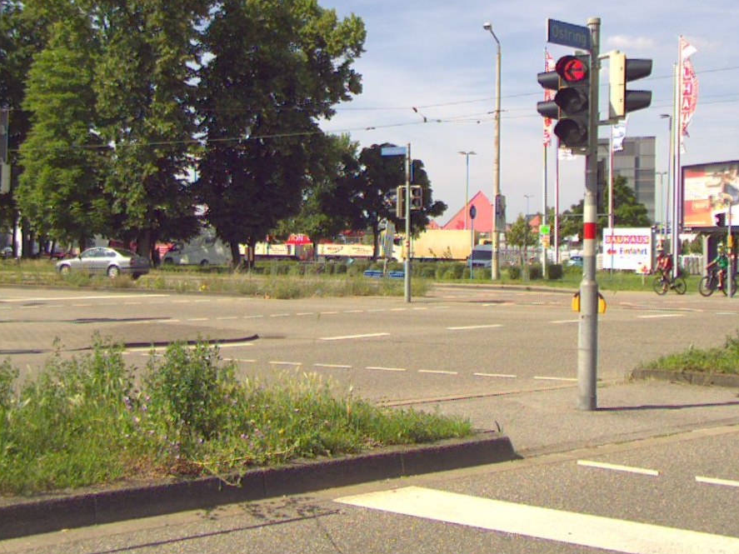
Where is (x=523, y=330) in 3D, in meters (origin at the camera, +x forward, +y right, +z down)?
(14.73, 2.59, 0.87)

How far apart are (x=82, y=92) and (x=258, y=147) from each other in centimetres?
1245

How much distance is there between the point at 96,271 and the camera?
31089mm

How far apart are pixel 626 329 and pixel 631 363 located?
5462 mm

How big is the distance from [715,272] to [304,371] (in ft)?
92.2

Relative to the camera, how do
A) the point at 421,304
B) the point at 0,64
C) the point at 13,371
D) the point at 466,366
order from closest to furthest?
the point at 13,371
the point at 466,366
the point at 421,304
the point at 0,64

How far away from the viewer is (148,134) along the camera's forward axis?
4399cm

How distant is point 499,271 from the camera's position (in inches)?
1678

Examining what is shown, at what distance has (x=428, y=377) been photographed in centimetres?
920

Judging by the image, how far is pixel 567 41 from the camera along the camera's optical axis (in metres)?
7.68

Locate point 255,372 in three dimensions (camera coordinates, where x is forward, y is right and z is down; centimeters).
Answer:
(932, -132, 105)

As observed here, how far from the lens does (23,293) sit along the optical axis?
71.6 ft

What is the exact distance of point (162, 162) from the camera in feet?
168

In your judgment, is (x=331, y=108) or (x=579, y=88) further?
(x=331, y=108)

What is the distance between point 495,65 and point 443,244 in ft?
130

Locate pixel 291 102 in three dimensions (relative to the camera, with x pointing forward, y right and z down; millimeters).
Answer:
(52368, -5130, -10844)

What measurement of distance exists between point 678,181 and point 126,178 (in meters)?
29.9

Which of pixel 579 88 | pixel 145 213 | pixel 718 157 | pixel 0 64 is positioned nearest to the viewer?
pixel 579 88

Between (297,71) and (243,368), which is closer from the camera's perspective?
(243,368)

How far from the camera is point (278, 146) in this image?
160 feet

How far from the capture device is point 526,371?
996 cm

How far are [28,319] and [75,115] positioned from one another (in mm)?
35159

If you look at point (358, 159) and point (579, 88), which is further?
point (358, 159)
